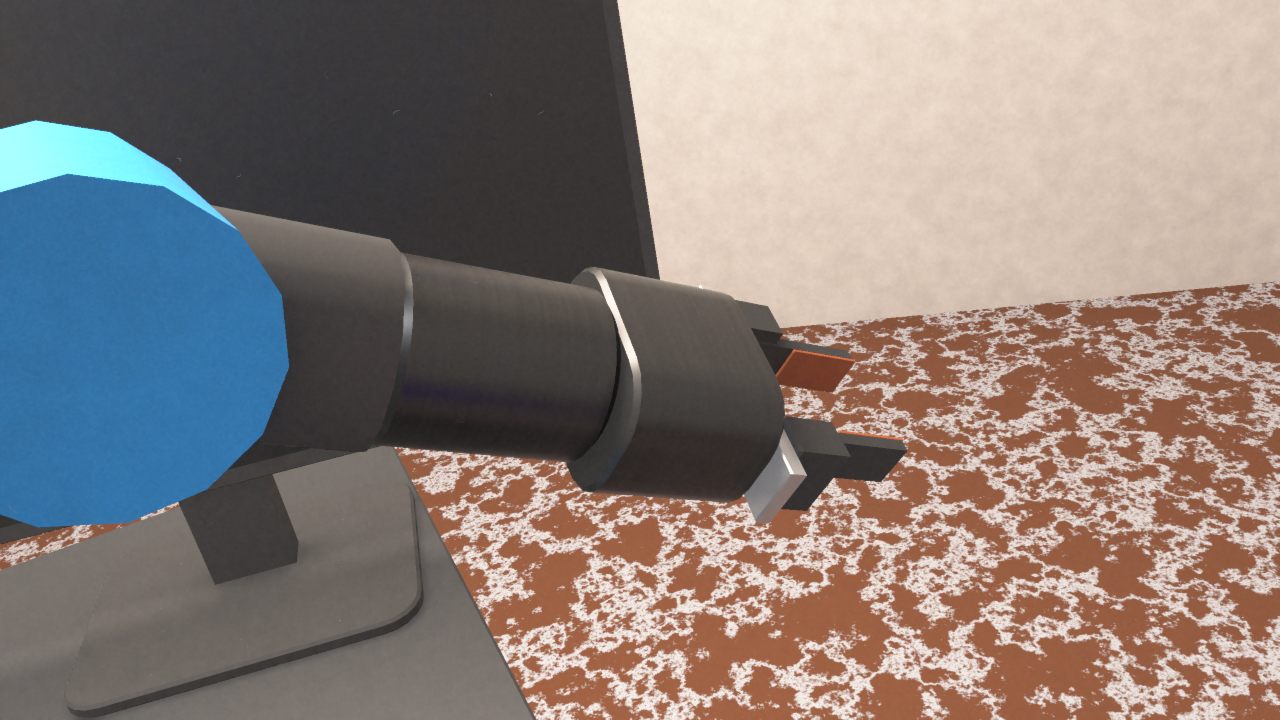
Measured from the camera, pixel column 337, row 279 is 9.4 inches away.
Of pixel column 792, row 419 and pixel column 346, row 294, the camera is closer to pixel column 346, row 294.
The z-distance from the camera to pixel column 440, row 375 is 9.9 inches.
In the real scene, pixel column 346, row 294 and pixel column 792, row 419 are separated by 5.5 inches, point to point.
From the viewpoint of this photo, pixel column 565, row 276 is 25.0 inches away.
The actual distance between pixel column 669, row 504 and pixel column 337, row 279 is close to 74.5 inches.
The distance from the camera to pixel column 669, row 504 is 82.7 inches.
